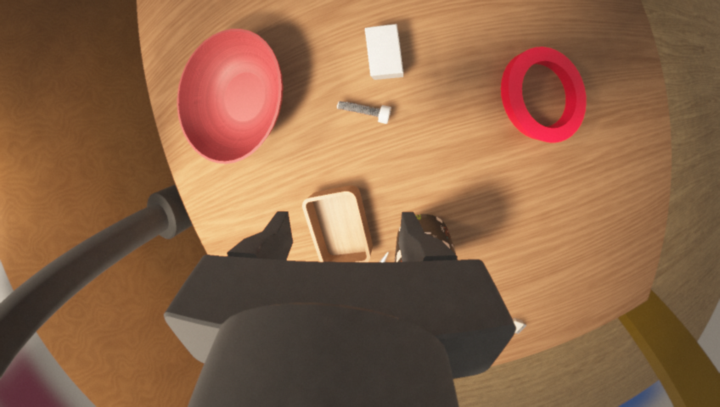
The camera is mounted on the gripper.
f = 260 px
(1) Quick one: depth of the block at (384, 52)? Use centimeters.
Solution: 22.3 cm.
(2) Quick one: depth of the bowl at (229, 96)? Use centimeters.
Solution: 29.1 cm.
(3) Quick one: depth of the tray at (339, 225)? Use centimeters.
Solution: 32.5 cm.
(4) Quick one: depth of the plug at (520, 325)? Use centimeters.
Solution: 32.3 cm.
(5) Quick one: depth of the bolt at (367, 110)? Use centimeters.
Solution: 26.3 cm.
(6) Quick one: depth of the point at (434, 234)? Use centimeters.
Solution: 24.7 cm.
